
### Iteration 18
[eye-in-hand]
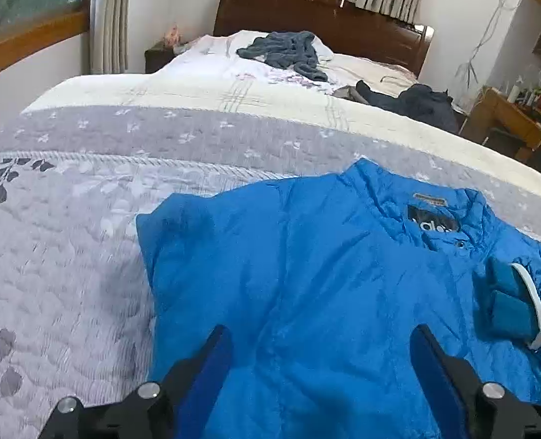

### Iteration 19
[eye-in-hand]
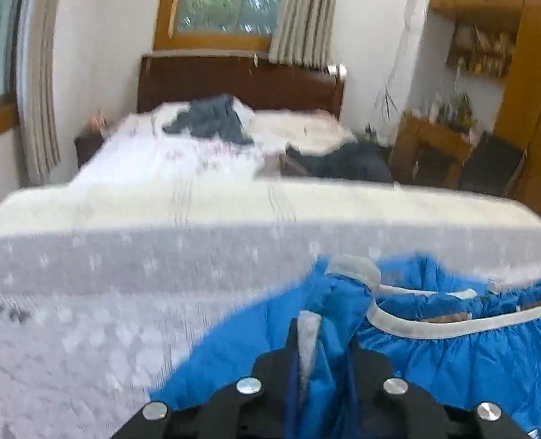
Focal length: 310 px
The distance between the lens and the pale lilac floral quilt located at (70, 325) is 285 millimetres.
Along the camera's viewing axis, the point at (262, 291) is 371 millimetres out.
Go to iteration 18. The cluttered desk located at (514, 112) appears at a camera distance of 1849 millimetres.
